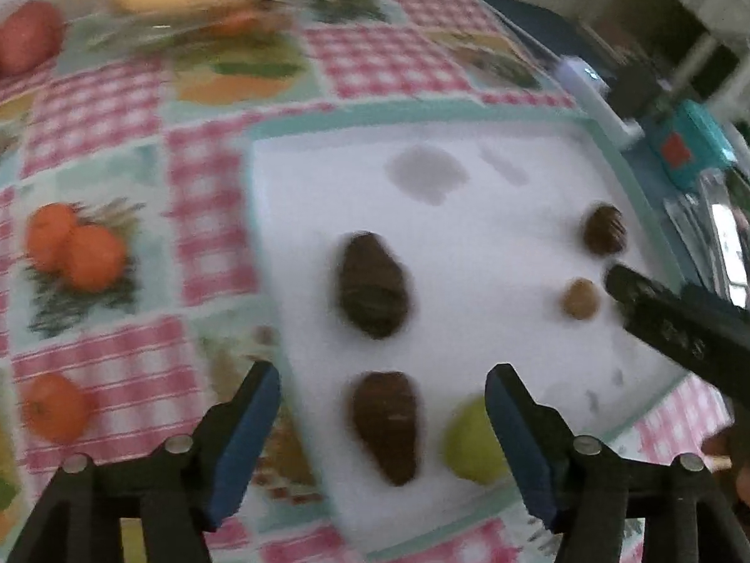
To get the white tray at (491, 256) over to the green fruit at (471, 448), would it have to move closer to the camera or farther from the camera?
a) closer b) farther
a
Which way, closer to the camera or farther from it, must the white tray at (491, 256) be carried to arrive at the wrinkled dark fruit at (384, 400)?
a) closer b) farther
a
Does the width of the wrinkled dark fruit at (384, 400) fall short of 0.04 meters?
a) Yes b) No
a
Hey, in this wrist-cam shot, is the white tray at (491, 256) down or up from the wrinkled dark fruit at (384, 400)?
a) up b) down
a
